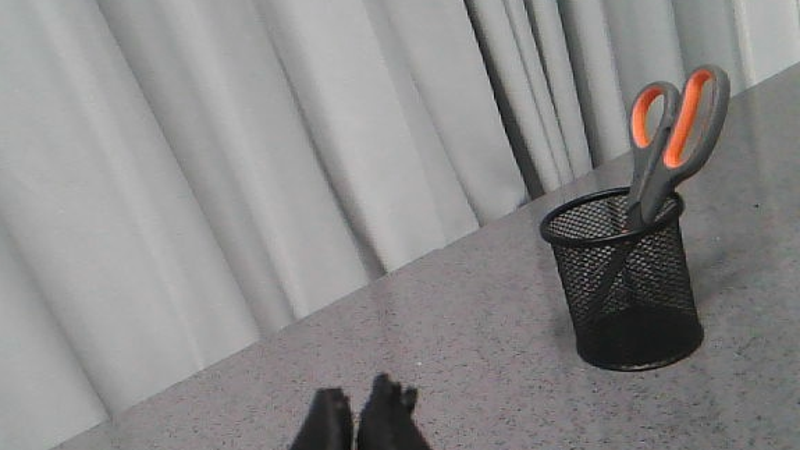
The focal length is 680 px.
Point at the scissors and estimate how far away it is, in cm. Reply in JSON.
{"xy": [662, 159], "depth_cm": 44.5}
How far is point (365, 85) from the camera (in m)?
0.70
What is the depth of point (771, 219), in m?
0.58
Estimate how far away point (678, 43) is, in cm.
91.8
